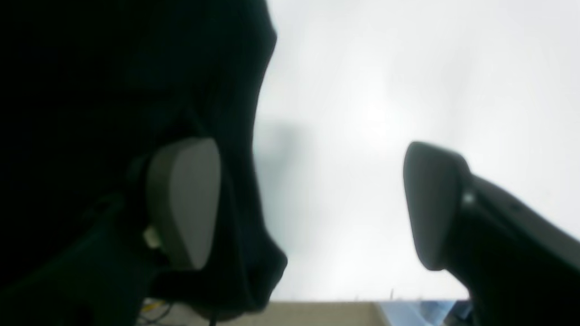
(1) Going by depth from the camera, is point (364, 238) the nearer one relative to point (148, 19)?
Solution: no
(2) what is distance between point (563, 68) and the shirt near (90, 87)
Measure in millimeters. Tell me briefly.
Solution: Looks like 324 mm.
(3) What is the distance between the camera and the shirt near (90, 87)? Measure in millimeters. Answer in a sentence.
Solution: It's 191 mm away.
(4) Which would the camera see as farther away: point (154, 257) or the table near (426, 59)? Answer in a sentence.
Solution: That would be the table near (426, 59).
(5) Checking: how far is point (555, 154) from my camera right now? Measure in millimeters. Answer in a sentence.
Solution: It's about 228 mm away.
(6) Is it more than 170 mm from the camera to point (563, 68)?
Solution: yes
(7) I want to know how far point (154, 257) is from the table near (426, 59). Measure in millimeters. Tell me briefly.
Solution: Estimated: 204 mm.
(8) distance from camera to point (174, 222)? Measure in millimeters. Tell me briefly.
Solution: Roughly 78 mm from the viewpoint.
